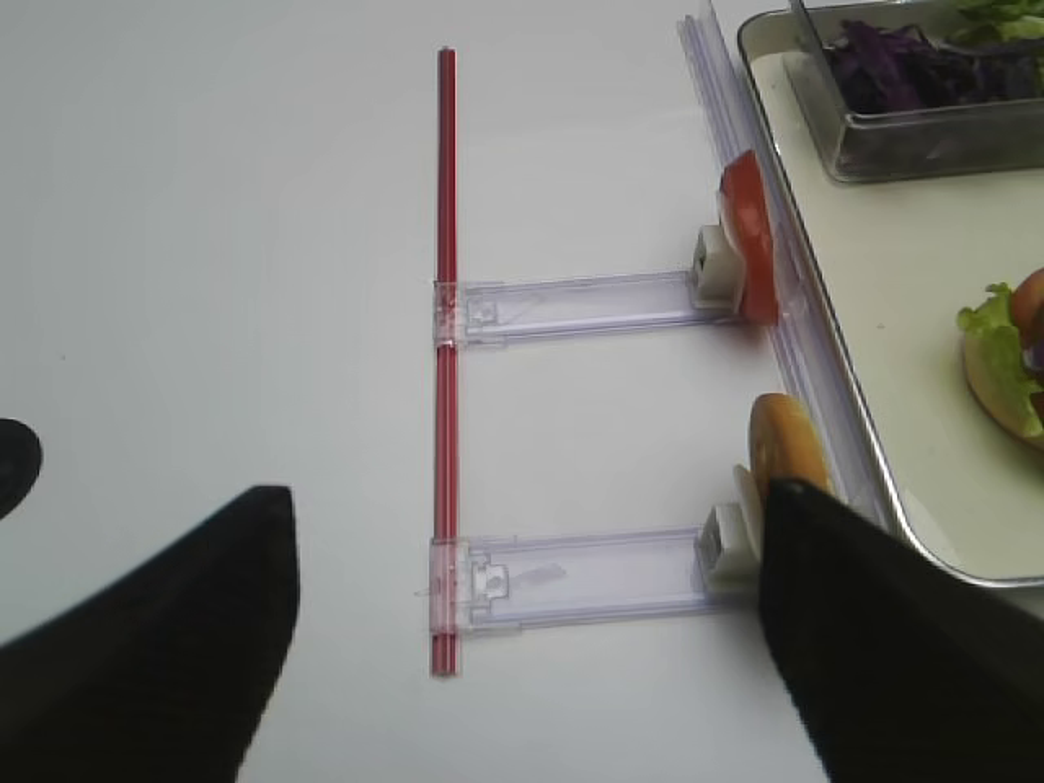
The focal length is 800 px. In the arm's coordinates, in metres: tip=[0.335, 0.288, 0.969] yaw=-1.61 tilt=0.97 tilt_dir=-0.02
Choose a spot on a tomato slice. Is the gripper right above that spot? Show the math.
Tomato slice: at (744, 211)
Where the gripper would land: (548, 751)
Offset right in the image ≈ 0.096 m
Offset up in the image ≈ 0.210 m
Image right, in the arm's axes = (cos(yaw), sin(yaw)) = (cos(-1.61), sin(-1.61)) = (-0.039, -0.999)
Image up, in the arm's axes = (-sin(yaw), cos(yaw)) = (0.999, -0.039)
Move = offset right × image right + offset up × image up = 0.096 × (-0.039, -0.999) + 0.210 × (0.999, -0.039) = (0.206, -0.104) m
Target = tip + move = (0.335, 0.288) + (0.206, -0.104) = (0.541, 0.184) m
Distance to move = √(0.206² + (-0.104)²) = 0.231 m
Lined up (within 0.02 m)? 0.231 ≥ 0.02, so no
